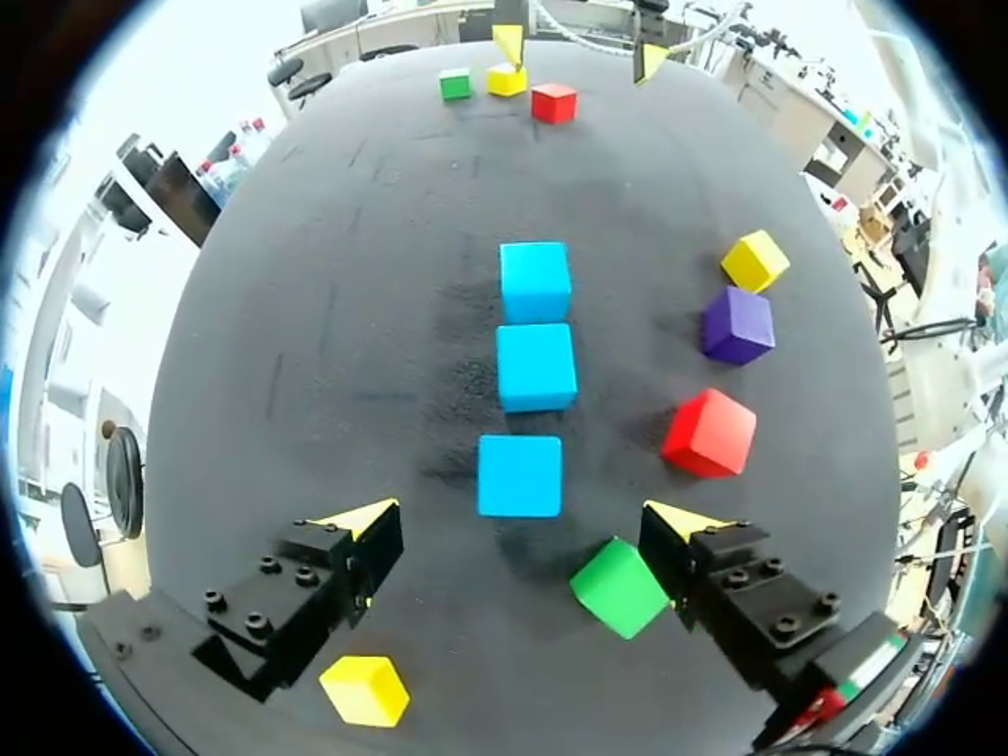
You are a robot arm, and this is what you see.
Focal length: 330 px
**Question:** To reach the blue cube located at (520, 465) in this image, which way should the purple cube located at (736, 318) go vertically?
**Answer:** down

**Question:** The green cube located at (618, 589) doesn't move, so does the yellow cube located at (753, 263) have to travel farther from the camera or closer to the camera to get to it?
**Answer:** closer

**Question:** Relative to the yellow cube located at (753, 263), which way is the blue cube located at (520, 465) in the photo: right or left?
**Answer:** left

**Question:** Is the green cube located at (618, 589) down or up from the purple cube located at (736, 318), going by the image?
**Answer:** down

**Question:** Say right or left: which way should the purple cube located at (736, 318) move to be centred horizontally in this photo?
**Answer:** left

**Question:** In the frame, which way do you look from the yellow cube located at (753, 263) to find the blue cube located at (520, 465): down or up?
**Answer:** down

**Question:** Is the measured width of the blue cube located at (520, 465) above 0.06 meters?
**Answer:** no

